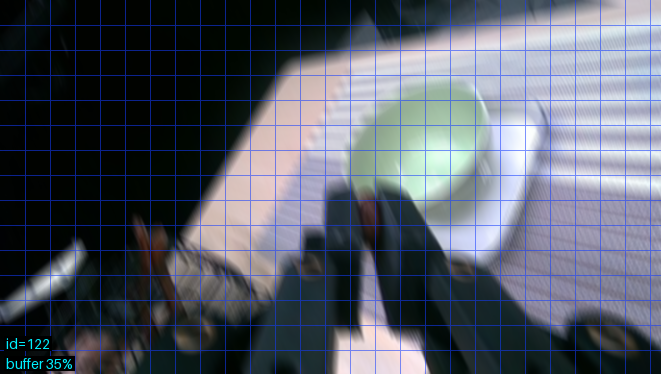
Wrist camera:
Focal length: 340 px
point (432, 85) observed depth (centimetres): 28.3
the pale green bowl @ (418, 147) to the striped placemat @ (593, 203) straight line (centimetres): 14.2
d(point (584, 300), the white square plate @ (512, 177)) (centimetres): 10.0
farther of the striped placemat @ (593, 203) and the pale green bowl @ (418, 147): pale green bowl
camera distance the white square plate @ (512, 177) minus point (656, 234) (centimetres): 6.9
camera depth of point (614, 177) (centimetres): 22.6
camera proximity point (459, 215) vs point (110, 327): point (459, 215)
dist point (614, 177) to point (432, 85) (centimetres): 14.4
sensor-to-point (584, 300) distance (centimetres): 20.4
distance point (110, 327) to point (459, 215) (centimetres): 38.8
